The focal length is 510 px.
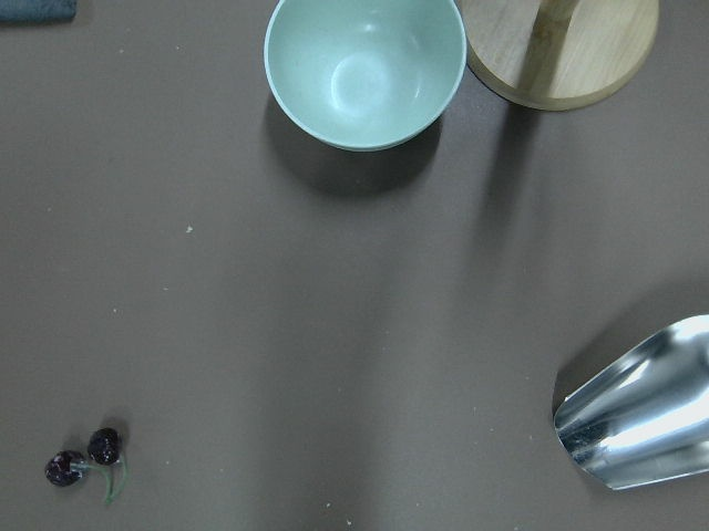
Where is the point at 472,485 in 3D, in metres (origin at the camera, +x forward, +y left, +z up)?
(0.367, -0.084, -0.159)

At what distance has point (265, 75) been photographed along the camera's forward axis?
40.5 cm

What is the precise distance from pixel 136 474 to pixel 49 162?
0.832 feet

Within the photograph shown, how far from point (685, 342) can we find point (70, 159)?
0.48 metres

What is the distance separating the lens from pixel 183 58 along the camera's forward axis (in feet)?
1.35

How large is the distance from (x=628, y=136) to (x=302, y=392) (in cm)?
31.0

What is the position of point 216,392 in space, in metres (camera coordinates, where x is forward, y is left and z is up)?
(0.384, 0.104, -0.096)

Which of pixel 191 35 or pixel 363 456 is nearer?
pixel 363 456

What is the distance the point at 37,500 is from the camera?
0.38m

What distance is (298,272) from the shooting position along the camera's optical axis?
1.275ft

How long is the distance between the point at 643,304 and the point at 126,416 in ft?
1.28

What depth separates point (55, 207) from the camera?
40.4 centimetres

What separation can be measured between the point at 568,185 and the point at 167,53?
1.085 feet

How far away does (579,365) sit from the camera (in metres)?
0.37

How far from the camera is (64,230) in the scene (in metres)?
0.40

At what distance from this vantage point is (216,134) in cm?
40.2

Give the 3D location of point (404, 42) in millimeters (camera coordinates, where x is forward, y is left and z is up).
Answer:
(387, -37, 167)

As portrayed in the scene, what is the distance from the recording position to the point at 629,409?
355mm

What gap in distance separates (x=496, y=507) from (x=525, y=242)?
7.55 inches

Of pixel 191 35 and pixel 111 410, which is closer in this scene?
pixel 111 410
